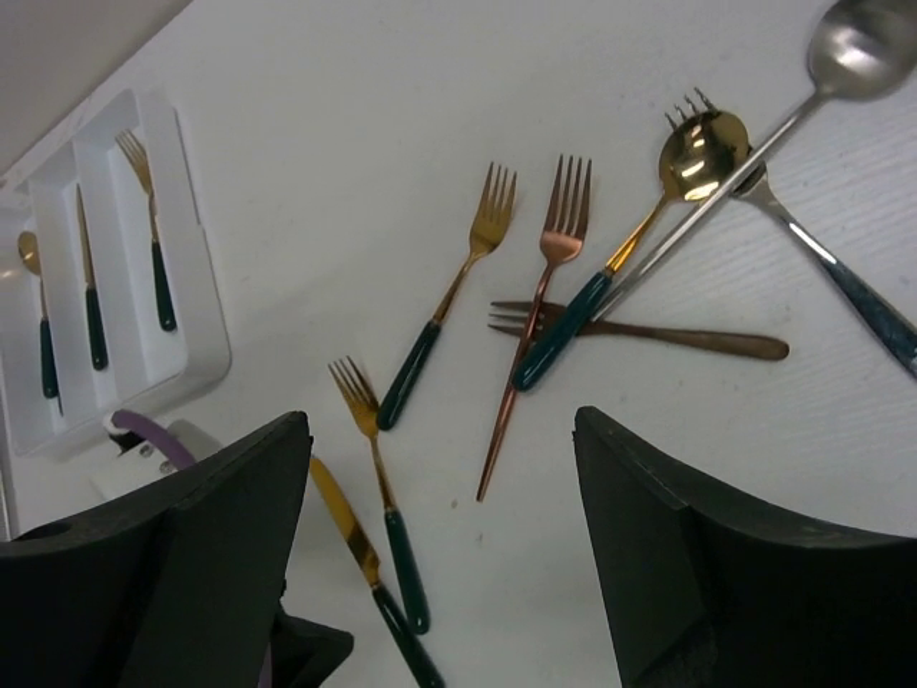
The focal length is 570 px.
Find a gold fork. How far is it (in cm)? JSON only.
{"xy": [495, 208], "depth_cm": 36.1}
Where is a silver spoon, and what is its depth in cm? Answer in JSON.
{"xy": [864, 42], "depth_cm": 26.1}
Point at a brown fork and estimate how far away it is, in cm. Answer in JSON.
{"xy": [568, 208], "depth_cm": 33.9}
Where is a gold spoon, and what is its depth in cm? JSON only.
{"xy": [26, 242], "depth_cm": 58.7}
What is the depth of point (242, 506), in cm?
10.3
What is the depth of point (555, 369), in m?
0.341
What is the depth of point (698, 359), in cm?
30.5
